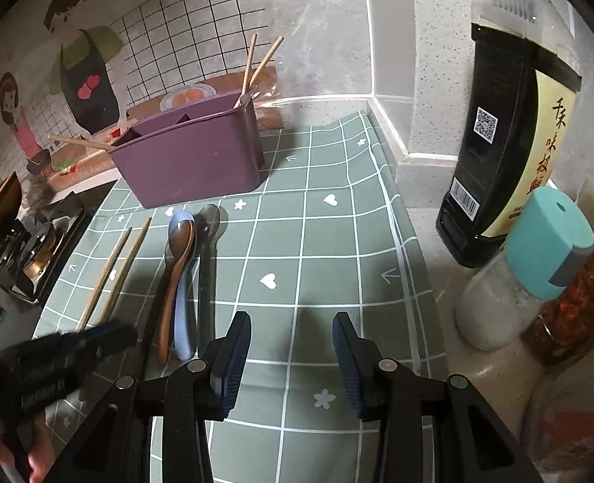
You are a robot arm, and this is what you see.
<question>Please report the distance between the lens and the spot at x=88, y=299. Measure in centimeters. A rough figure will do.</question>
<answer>Approximately 22 cm</answer>
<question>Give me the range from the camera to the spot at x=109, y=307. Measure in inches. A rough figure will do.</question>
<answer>Approximately 8 in</answer>
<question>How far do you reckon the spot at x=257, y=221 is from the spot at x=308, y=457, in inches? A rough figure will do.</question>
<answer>Approximately 8 in</answer>
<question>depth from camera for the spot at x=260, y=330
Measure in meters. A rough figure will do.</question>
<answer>Approximately 0.18 m</answer>
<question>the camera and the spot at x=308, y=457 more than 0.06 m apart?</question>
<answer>Yep</answer>
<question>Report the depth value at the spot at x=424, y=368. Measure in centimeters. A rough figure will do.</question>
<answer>Approximately 13 cm</answer>
